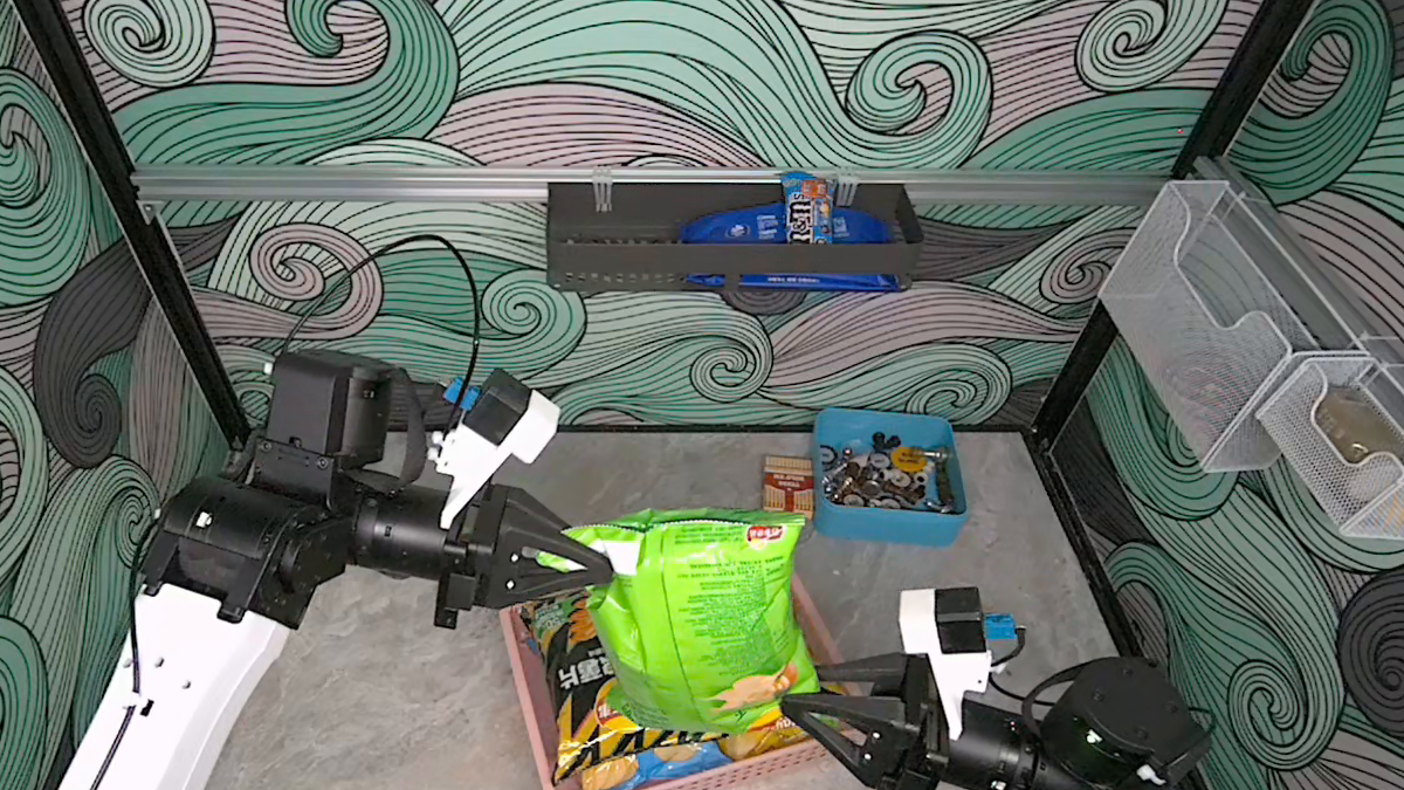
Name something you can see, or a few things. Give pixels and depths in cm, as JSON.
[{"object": "blue potato chips bag", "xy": [660, 768], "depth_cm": 86.6}, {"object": "small blue snack pack", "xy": [807, 200], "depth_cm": 92.6}, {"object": "blue cookie package", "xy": [748, 225], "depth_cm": 94.7}]
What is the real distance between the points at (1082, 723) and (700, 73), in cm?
73.1
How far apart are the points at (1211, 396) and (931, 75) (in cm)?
43.0
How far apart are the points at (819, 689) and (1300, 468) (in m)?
0.487
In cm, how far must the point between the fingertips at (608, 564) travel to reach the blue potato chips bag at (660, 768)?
40.5
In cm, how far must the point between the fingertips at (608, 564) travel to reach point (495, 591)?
7.3
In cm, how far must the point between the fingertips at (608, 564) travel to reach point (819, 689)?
17.2
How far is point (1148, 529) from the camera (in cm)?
105.3
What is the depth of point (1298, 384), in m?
0.717
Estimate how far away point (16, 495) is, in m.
0.815
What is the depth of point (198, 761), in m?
0.422
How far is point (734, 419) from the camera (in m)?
1.272
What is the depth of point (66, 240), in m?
0.893
